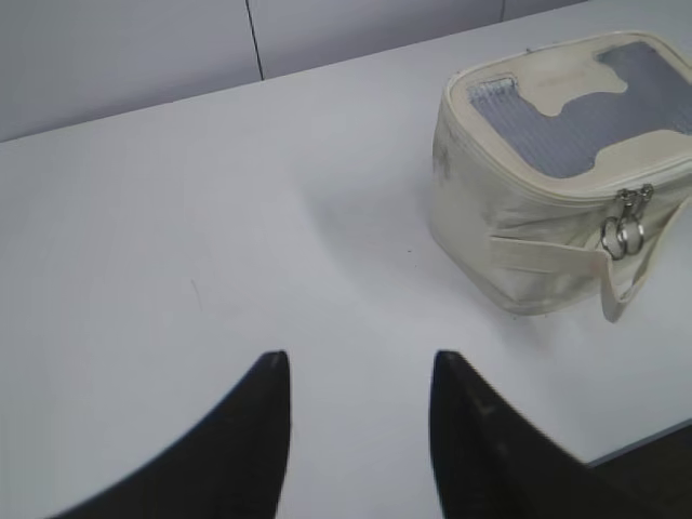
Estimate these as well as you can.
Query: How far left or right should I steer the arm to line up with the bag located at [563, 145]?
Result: 5.4 in right
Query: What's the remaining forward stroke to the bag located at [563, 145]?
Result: 9.9 in
